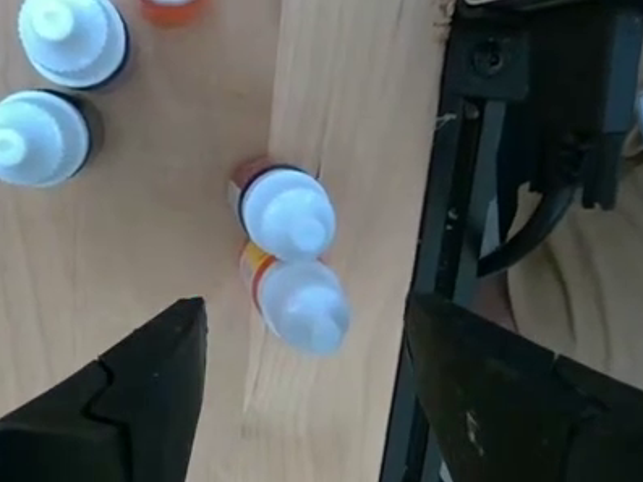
<question>With the gripper fixed, is moving the white cap at pixel (31,135) to the right what it would take to align them?</question>
<answer>yes</answer>
<question>Tell me: right or left, which way does the small white-capped bottle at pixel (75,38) have to move to be centred across the width of the photo?</question>
<answer>right</answer>
<question>Starting at the white cap at pixel (31,135) in the picture, would you move down or up to reach the small white-capped bottle?</question>
<answer>up</answer>
